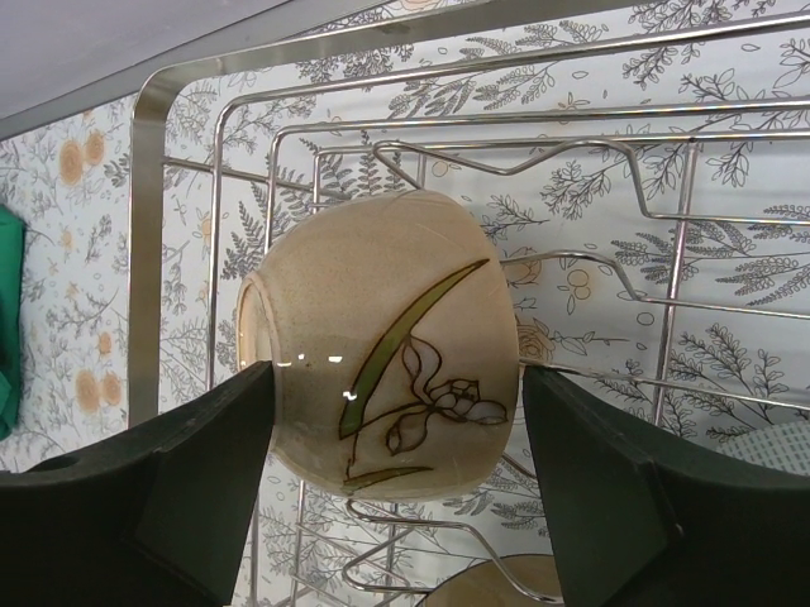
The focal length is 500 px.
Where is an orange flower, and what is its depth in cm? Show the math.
Location: (71, 167)
Endpoints: (71, 139), (71, 185)
Size in pixels = 185 − 139 = 46 px
Physical size ≈ 3.9 cm
Depth = focal length × physical size ÷ size in pixels = 500 × 3.9 ÷ 46 = 42.4 cm
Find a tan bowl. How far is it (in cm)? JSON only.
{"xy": [377, 306], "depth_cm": 13.5}
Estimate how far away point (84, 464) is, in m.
0.073
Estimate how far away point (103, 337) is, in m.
0.420
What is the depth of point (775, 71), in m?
0.179
